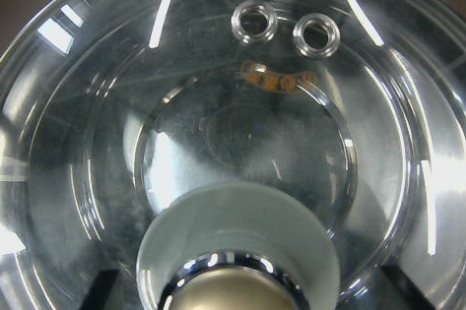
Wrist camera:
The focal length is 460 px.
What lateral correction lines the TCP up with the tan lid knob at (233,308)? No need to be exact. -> 5 mm left.
